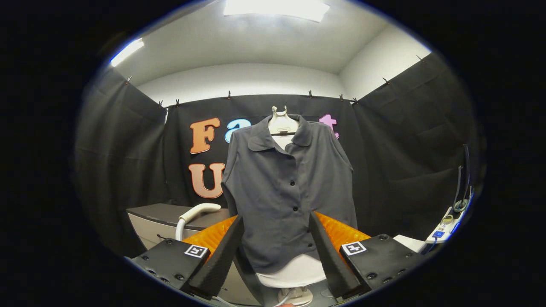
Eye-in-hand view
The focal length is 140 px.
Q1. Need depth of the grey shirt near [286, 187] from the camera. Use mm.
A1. Depth: 412 mm.

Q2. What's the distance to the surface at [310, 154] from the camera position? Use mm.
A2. 456 mm from the camera.

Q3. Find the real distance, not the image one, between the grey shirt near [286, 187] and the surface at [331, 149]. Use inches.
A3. That's roughly 8.7 in.

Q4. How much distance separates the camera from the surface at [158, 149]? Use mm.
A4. It's about 885 mm away.

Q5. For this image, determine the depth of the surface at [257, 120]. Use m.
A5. Looks like 1.136 m.

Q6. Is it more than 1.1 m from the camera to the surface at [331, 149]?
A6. no

